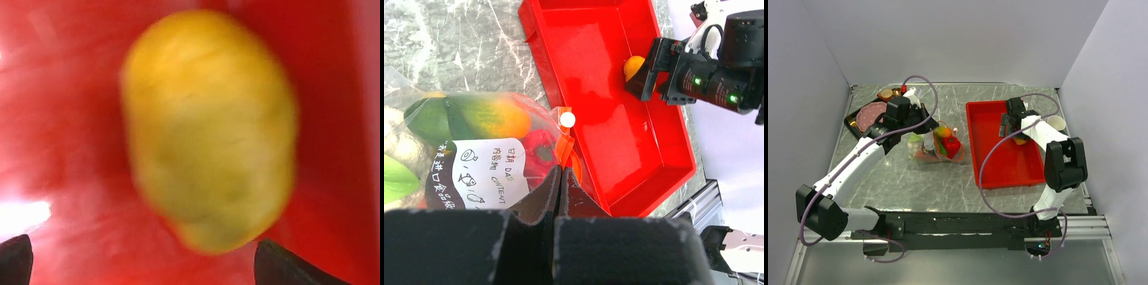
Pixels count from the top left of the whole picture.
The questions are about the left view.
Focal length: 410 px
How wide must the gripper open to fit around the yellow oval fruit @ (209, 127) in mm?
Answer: Probably around 64 mm.
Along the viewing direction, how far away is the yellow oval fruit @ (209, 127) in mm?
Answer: The depth is 135 mm.
